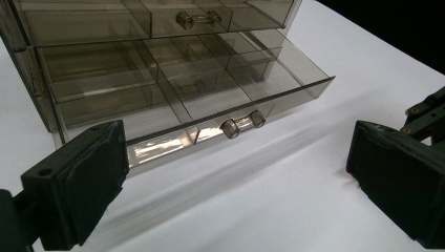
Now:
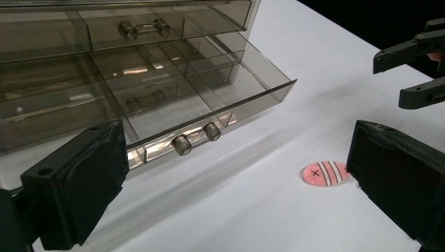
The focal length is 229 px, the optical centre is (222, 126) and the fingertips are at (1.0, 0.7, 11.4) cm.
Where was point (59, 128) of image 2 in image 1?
[108, 110]
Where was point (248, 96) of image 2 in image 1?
[286, 89]
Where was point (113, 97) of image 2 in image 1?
[167, 81]
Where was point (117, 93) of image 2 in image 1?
[170, 79]
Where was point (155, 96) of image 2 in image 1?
[197, 85]
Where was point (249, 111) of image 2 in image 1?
[287, 104]
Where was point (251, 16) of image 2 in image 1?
[291, 14]
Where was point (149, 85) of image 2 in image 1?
[194, 74]
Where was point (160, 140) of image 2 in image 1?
[213, 121]
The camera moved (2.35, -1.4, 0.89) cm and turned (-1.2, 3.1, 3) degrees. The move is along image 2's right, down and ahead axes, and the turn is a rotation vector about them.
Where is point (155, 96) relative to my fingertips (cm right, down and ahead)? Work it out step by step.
In image 1: (197, 85)
Lens distortion: small
Without the rotation = (197, 85) rotated by (1.2, -3.1, -3) degrees = (182, 81)
Shift in x = 182 − 155 = 27 px
Pixels from centre = 182 − 222 = -40 px
Depth = (focal length × move right − pixels from centre × move ahead) / shift = (229 × 2.35 − (-40) × 0.89) / 27 = (538.15 − (-35.6)) / 27 = 573.75 / 27 = 21.2 cm
Right of the camera = (x − centre x) × depth / focal length = (155 − 222) × 21.2 / 229 = -6.2 cm
Down from the camera = (y − centre y) × depth / focal length = (96 − 126) × 21.2 / 229 = -2.8 cm
From the fingertips = (right, down, depth) − fingertips = (-6.2, -2.8, 21.2) − (1.0, 0.7, 11.4) = (-7.2, -3.5, 9.8) cm
Between the fingers? no
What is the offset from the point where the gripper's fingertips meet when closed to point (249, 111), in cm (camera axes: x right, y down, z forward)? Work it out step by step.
In image 1: (287, 104)
Lens distortion: small
Without the rotation = (287, 104) rotated by (1.2, -3.1, -3) degrees = (273, 96)
Shift in x = 273 − 249 = 24 px
Pixels from centre = 273 − 222 = 51 px
Depth = (focal length × move right − pixels from centre × move ahead) / shift = (229 × 2.35 − 51 × 0.89) / 24 = (538.15 − 45.39) / 24 = 492.76 / 24 = 20.5 cm
Right of the camera = (x − centre x) × depth / focal length = (249 − 222) × 20.5 / 229 = 2.4 cm
Down from the camera = (y − centre y) × depth / focal length = (111 − 126) × 20.5 / 229 = -1.3 cm
From the fingertips = (right, down, depth) − fingertips = (2.4, -1.3, 20.5) − (1.0, 0.7, 11.4) = (1.4, -2.0, 9.1) cm
Between the fingers? no
